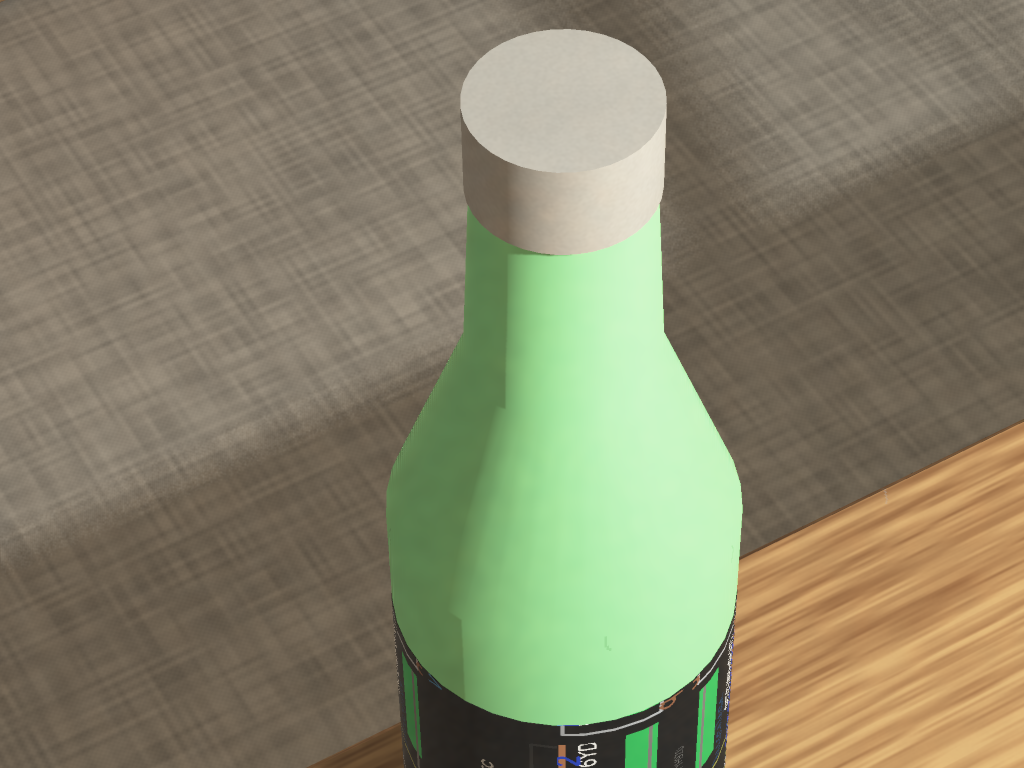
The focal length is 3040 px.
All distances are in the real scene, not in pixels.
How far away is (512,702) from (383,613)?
0.925 meters

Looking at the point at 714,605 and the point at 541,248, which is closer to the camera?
the point at 541,248

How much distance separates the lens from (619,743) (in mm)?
516

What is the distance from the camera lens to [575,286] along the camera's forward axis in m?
0.450

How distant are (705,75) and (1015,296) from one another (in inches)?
8.84

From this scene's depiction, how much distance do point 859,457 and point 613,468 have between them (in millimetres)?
1020

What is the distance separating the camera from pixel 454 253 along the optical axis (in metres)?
1.579

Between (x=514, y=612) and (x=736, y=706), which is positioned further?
(x=736, y=706)

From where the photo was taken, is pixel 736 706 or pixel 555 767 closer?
pixel 555 767

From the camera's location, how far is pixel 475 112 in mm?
439

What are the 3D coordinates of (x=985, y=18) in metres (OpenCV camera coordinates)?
(0.263, -0.203, 1.690)

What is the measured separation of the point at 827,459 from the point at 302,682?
28.3cm

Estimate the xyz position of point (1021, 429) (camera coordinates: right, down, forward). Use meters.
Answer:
(0.117, 0.010, 0.700)

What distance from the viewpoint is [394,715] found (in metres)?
1.390

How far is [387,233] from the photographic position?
1589 mm

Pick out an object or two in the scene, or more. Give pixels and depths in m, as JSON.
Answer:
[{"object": "bottle", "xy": [564, 450], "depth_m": 0.474}]

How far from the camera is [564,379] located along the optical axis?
1.523 feet

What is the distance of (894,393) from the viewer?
4.960 ft
